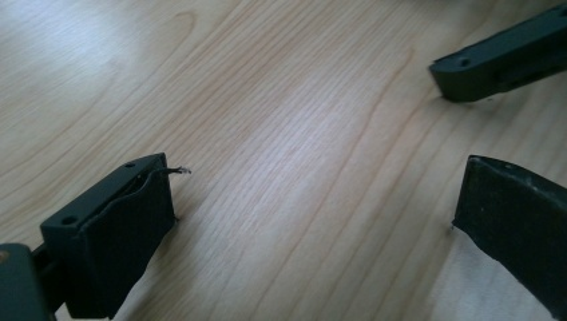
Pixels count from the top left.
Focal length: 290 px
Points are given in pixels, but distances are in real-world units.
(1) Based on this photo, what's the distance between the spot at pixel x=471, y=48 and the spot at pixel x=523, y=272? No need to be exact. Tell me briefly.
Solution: Looks like 73 millimeters.
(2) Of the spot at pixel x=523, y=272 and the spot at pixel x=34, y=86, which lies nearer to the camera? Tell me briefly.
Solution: I'd say the spot at pixel x=523, y=272.
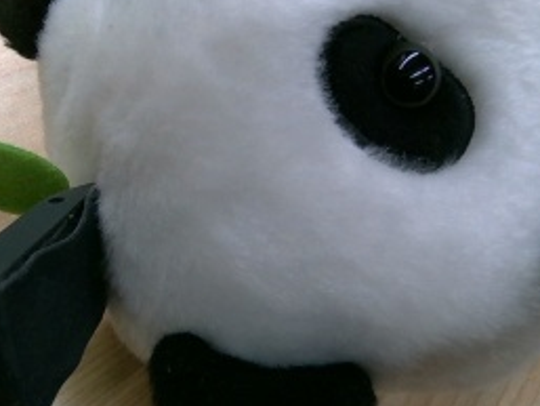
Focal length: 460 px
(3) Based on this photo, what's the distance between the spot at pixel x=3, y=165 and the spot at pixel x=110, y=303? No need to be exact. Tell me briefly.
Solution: Looks like 36 millimeters.
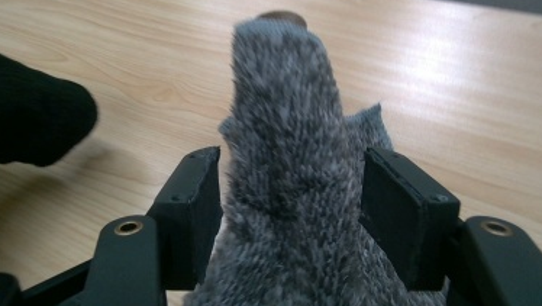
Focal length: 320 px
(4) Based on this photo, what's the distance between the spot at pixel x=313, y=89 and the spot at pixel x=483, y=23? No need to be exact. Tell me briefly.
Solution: Looks like 218 millimeters.
